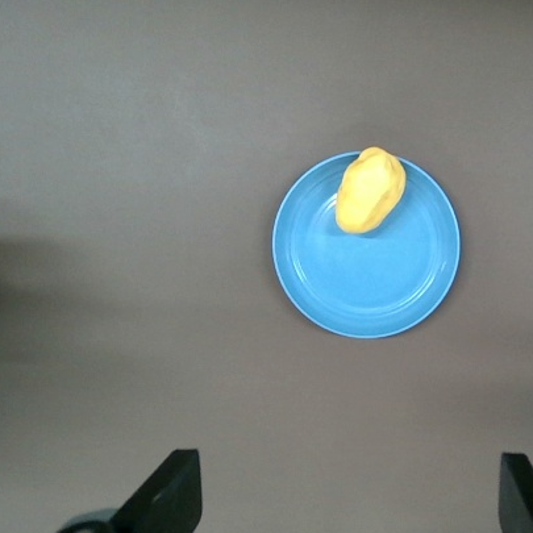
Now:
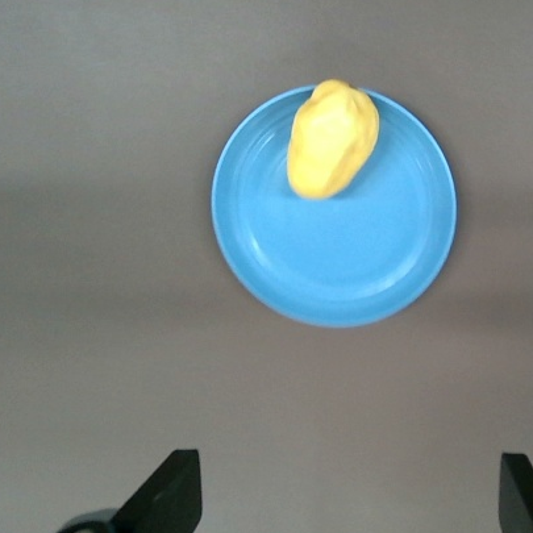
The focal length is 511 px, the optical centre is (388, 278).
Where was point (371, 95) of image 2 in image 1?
[401, 160]
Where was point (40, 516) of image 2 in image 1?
[78, 509]
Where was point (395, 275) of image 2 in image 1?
[410, 299]
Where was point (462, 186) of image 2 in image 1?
[464, 232]
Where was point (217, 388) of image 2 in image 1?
[254, 392]
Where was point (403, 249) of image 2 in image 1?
[417, 278]
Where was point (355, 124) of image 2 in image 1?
[390, 178]
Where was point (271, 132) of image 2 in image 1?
[322, 185]
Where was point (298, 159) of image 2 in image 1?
[345, 201]
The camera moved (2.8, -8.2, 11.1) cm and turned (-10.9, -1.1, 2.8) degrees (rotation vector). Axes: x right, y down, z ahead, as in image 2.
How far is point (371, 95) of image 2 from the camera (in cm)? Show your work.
In image 1: (401, 160)
Lens distortion: small
With the camera's turn undone = (401, 160) rotated by (10.9, 1.1, -2.8) degrees = (403, 51)
Parallax in y = 51 - 95 = -44 px
Pixels from centre = 51 - 278 = -227 px
Depth = (focal length · move down - pixels from centre · move ahead) / parallax = (511 · (-8.2) - (-227) · 11.1) / (-44) = (-4190.2 - (-2519.7)) / (-44) = -1670.5 / (-44) = 38.0 cm
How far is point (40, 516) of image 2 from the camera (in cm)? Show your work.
In image 1: (78, 509)
Lens distortion: too large to triangulate
Depth ≈ 54.7 cm
